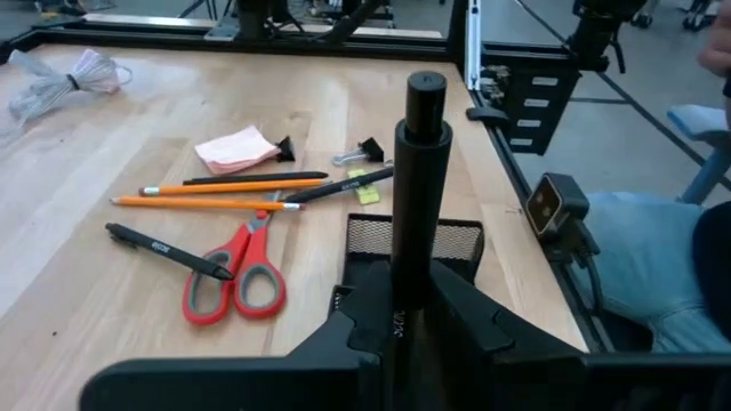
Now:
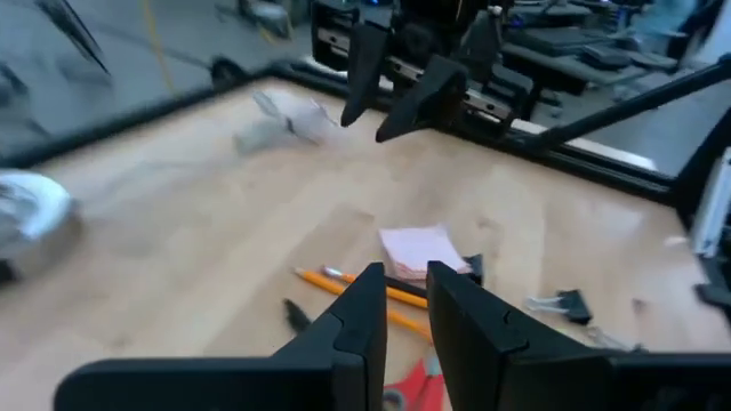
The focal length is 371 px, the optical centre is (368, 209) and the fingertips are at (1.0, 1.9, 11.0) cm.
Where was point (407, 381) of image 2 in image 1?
[231, 242]
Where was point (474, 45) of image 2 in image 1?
out of view
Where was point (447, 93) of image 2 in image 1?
out of view
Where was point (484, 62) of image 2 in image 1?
out of view
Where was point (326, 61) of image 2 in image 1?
out of view
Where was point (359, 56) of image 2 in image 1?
out of view
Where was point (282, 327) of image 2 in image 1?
[110, 246]
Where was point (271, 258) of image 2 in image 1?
[87, 199]
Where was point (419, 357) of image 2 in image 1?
[241, 223]
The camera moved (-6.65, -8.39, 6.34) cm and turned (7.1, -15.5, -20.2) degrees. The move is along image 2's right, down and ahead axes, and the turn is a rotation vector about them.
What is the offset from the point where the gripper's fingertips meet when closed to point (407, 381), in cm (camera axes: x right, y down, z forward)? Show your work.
Match in image 1: (231, 242)
Lens distortion: small
Corrected for the turn = (231, 242) rotated by (-7.1, 15.5, 20.2) degrees = (324, 255)
Disparity in y = 255 - 381 = -126 px
Pixels from centre = 255 - 209 = 46 px
Depth = (focal length * move down - pixels from centre * move ahead) / disparity = (371 * (-8.39) - 46 * 6.34) / (-126) = (-3112.69 - 291.64) / (-126) = -3404.33 / (-126) = 27.0 cm
Right of the camera = (x - centre x) * depth / focal length = (407 - 368) * 27.0 / 371 = 2.8 cm
Down from the camera = (y - centre y) * depth / focal length = (381 - 209) * 27.0 / 371 = 12.5 cm
Offset = (right, down, depth) - fingertips = (2.8, 12.5, 27.0) - (1.0, 1.9, 11.0) = (1.8, 10.6, 16.0) cm
Between the fingers? no
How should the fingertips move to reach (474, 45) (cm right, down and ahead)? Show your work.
Match in image 1: out of view, so can't triangulate
Depth by eye: about 26.3 cm
Right of the camera: about 7.6 cm
Down from the camera: about -11.8 cm
Offset = (right, down, depth) - fingertips = (7.6, -11.8, 26.3) - (1.0, 1.9, 11.0) = (6.6, -13.7, 15.3) cm
Between the fingers? no
